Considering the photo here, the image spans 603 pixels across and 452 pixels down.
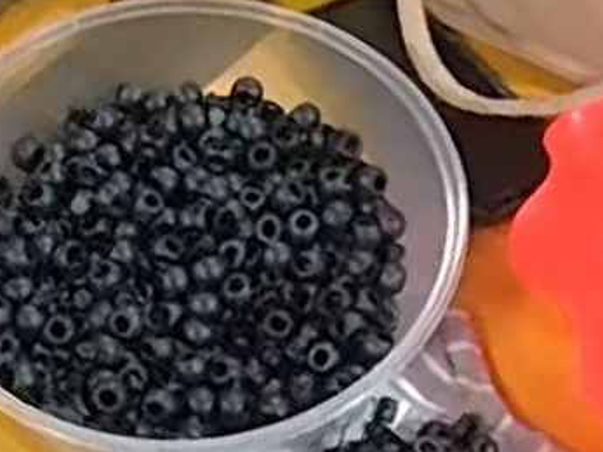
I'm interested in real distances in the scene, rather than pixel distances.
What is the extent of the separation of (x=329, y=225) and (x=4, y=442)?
7.03 inches

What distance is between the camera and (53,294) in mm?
482

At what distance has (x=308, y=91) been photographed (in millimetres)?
666

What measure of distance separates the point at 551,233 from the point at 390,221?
104 mm

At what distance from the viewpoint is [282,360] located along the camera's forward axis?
50.1 cm

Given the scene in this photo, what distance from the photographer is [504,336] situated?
0.558 metres

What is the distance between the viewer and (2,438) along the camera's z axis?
1.671 ft

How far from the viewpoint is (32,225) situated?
49.6 cm

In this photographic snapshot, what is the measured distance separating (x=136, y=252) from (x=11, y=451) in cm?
11.0

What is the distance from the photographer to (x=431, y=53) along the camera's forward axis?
1.859 feet

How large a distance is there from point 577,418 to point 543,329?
0.145 feet

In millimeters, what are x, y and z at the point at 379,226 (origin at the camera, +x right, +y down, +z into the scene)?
(33, 1, 514)

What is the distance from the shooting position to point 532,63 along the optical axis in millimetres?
660

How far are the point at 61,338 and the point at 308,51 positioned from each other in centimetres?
26.0

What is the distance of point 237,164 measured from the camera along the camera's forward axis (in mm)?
529

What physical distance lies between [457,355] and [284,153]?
122 millimetres

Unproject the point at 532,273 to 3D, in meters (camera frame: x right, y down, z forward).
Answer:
(0.109, 0.023, 0.575)

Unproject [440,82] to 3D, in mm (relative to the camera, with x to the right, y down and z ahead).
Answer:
(64, -68, 561)
